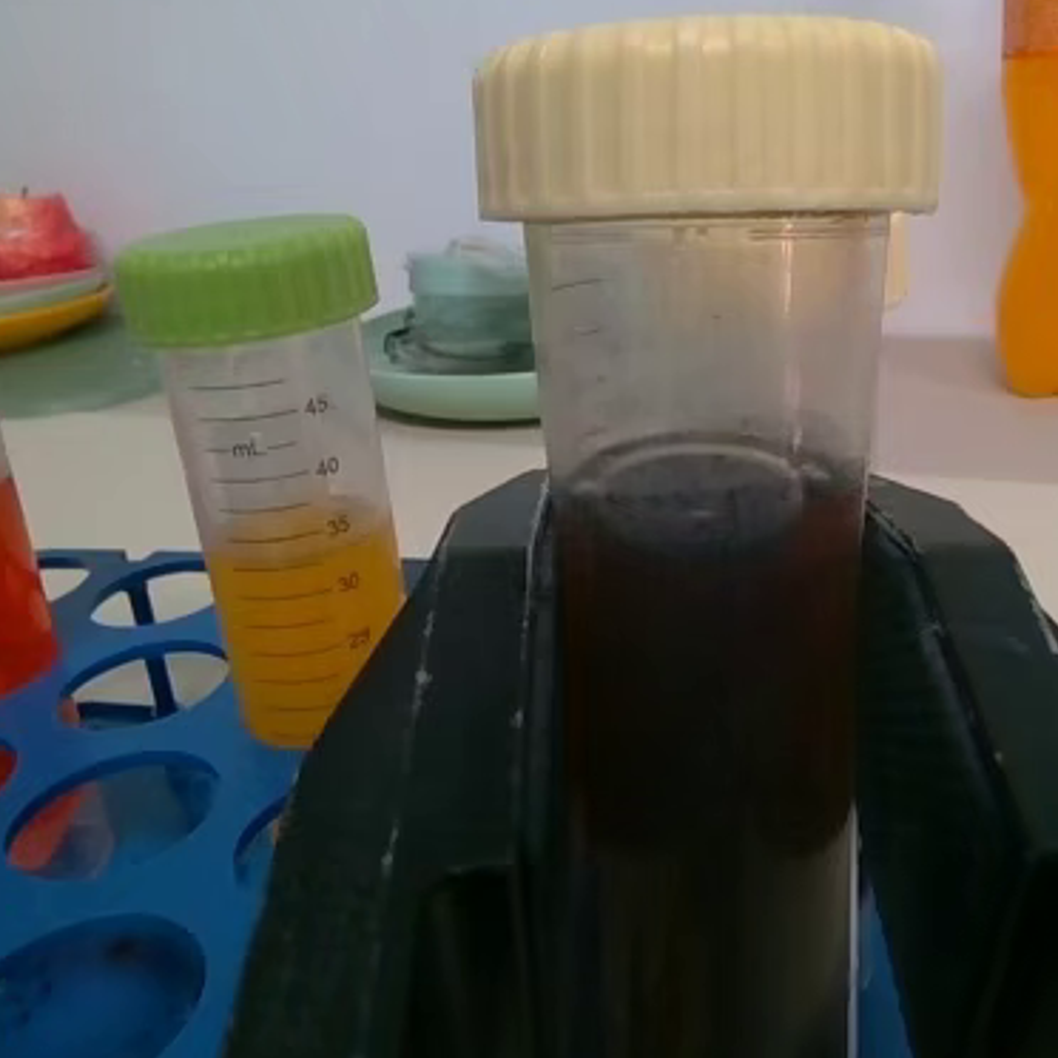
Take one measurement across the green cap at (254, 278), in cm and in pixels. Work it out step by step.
True span ≈ 3.2 cm
Endpoints: (120, 301), (369, 259)
Span in pixels = √((369 - 120)² + (301 - 259)²) = 253 px
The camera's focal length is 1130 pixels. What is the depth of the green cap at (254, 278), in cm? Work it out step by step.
Distance from the camera = focal length × true span / span in pixels = 1130 × 3.2 / 253 = 14.3 cm
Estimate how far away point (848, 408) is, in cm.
7.8
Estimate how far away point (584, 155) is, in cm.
7.2
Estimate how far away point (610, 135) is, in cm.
7.1
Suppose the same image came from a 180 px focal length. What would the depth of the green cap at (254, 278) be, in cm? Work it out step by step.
Distance from the camera = focal length × true span / span in pixels = 180 × 3.2 / 253 = 2.3 cm
